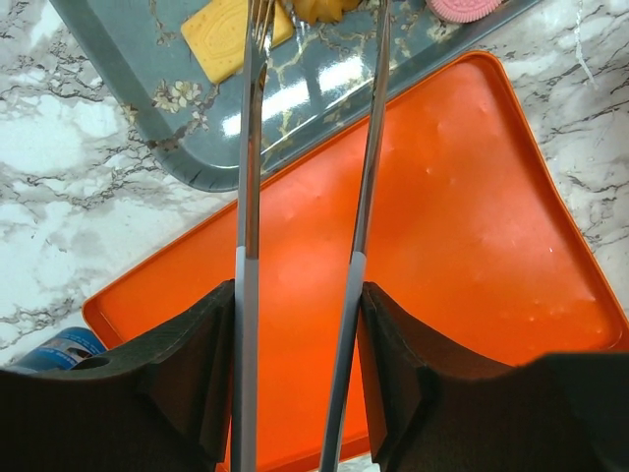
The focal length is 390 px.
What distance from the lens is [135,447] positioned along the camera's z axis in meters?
0.063

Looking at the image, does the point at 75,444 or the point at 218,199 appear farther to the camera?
the point at 218,199

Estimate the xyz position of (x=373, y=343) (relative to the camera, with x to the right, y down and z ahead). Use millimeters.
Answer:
(15, 28, 104)

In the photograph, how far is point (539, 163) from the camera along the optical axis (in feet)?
0.672

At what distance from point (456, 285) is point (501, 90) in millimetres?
115

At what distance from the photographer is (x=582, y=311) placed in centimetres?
23.2

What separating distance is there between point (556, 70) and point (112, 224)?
0.292 metres

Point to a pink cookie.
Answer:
(472, 7)

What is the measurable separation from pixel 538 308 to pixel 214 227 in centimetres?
21.3

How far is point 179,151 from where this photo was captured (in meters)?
0.239

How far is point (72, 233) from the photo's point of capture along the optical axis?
0.928 feet

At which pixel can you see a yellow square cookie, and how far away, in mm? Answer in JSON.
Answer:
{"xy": [237, 33], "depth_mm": 206}

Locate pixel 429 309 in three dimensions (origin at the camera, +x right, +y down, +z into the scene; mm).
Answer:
(73, 44, 250)

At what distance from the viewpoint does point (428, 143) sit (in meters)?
0.218

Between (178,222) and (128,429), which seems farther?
(178,222)

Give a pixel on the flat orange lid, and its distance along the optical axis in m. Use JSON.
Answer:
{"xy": [462, 247], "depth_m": 0.233}

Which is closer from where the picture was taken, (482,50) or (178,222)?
(482,50)

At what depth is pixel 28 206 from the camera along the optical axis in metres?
0.283

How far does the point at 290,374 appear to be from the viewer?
286 millimetres

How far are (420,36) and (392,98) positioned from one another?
0.035 meters
